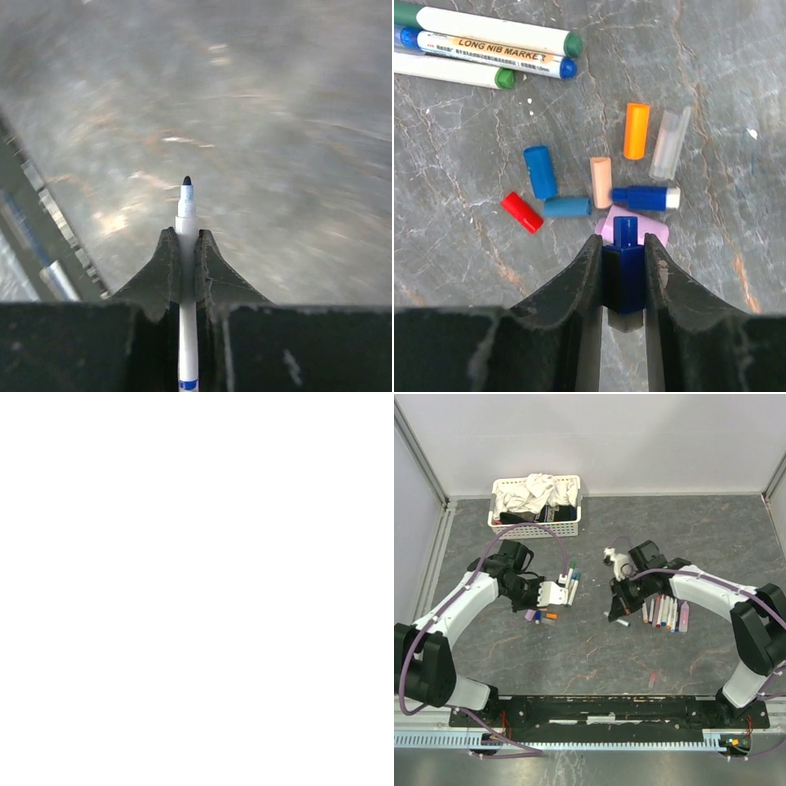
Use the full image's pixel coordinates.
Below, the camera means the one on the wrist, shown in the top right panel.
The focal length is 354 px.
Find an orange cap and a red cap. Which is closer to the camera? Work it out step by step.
Orange cap: pixel (636, 130), depth ≈ 20.0 cm
Red cap: pixel (522, 212), depth ≈ 23.5 cm
Depths: 20.0 < 23.5
Answer: orange cap
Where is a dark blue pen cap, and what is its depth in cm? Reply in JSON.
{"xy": [624, 278], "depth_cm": 11.9}
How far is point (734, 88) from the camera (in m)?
0.19
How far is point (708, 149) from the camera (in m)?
0.20
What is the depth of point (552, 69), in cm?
19.1
